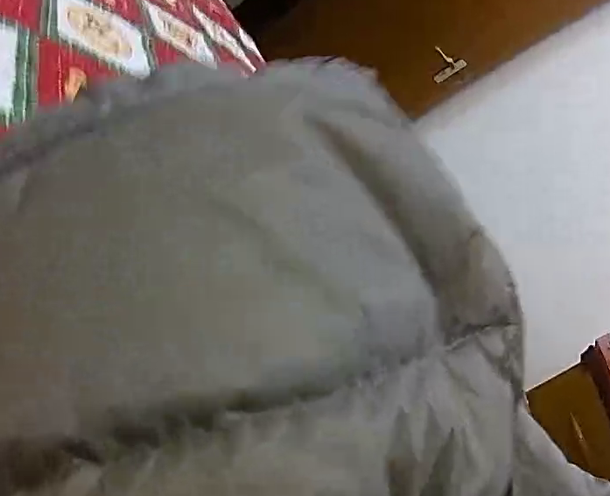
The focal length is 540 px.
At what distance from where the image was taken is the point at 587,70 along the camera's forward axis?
1.836 m

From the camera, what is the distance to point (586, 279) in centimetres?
160.7

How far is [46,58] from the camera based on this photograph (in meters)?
0.273

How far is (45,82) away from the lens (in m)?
0.256

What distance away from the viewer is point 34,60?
0.859 ft

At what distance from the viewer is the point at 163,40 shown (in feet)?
1.493

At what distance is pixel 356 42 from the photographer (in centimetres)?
231.6

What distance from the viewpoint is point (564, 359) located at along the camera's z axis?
5.110 ft

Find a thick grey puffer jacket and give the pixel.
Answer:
(178,322)
